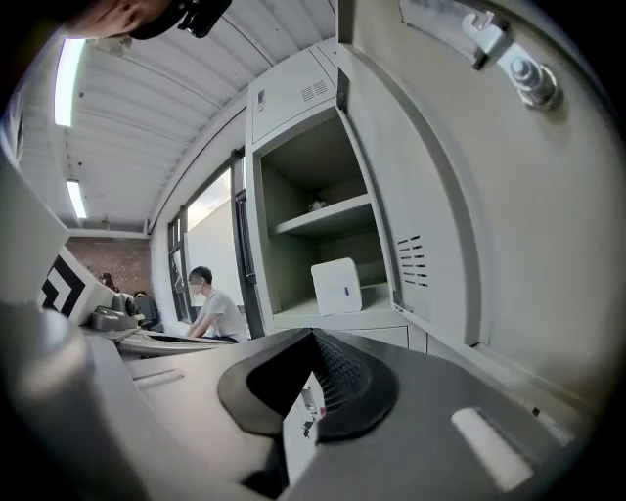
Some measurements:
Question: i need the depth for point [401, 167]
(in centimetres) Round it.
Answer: 13

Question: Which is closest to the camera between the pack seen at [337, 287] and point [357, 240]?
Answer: pack seen at [337, 287]

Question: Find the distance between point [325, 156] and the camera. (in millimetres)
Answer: 410

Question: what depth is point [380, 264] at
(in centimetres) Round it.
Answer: 57

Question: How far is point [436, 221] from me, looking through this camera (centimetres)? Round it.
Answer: 10

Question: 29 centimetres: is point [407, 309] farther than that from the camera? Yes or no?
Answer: no

